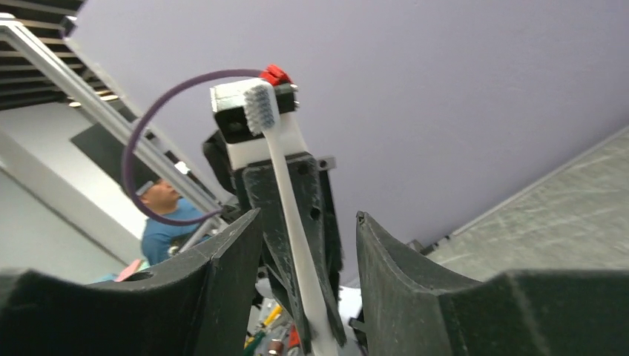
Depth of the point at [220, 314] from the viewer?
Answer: 0.088 meters
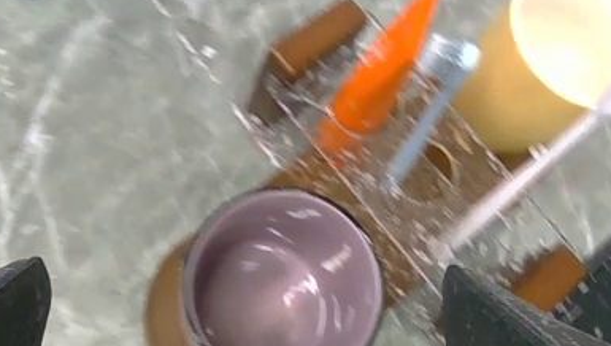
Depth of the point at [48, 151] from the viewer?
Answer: 0.400 meters
